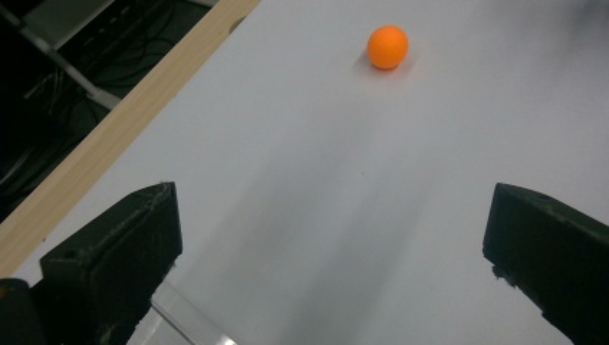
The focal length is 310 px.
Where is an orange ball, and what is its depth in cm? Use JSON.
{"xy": [388, 46], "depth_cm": 30.0}
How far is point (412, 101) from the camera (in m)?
0.31
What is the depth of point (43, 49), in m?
1.28
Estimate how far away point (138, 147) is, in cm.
35.7
